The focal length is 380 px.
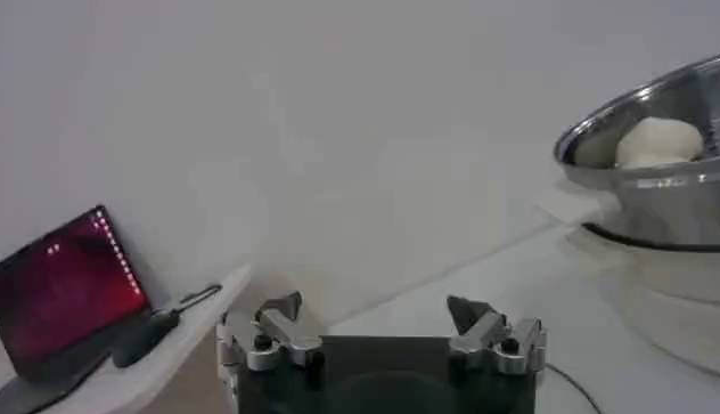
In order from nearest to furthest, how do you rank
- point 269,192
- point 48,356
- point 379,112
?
point 379,112 < point 269,192 < point 48,356

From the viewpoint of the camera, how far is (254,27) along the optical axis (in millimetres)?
652

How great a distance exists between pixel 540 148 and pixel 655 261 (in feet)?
1.307

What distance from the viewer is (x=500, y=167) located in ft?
2.270

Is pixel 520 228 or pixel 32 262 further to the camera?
pixel 32 262

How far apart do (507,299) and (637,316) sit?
0.214 metres

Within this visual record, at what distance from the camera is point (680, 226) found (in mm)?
282

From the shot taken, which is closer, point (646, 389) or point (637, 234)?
point (637, 234)

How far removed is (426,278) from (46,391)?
0.675 metres

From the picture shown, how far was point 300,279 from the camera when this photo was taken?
790 mm

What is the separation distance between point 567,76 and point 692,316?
0.450 m

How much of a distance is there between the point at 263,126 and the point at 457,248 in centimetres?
44.1

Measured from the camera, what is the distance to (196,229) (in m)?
0.769

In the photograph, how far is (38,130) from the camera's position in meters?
0.731

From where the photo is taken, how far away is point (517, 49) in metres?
0.631

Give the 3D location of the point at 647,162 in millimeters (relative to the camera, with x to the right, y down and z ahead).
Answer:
(307, -47, 400)

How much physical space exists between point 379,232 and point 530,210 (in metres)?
0.288

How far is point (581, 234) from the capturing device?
39.6cm

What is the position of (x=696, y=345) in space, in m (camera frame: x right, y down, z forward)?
(0.299, 0.122, 0.334)

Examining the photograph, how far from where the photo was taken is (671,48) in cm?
60.7

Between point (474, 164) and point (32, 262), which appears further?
point (32, 262)

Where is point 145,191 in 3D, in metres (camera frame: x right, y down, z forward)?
(-0.434, -0.032, 0.752)

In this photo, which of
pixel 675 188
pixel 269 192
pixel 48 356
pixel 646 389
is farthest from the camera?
pixel 48 356
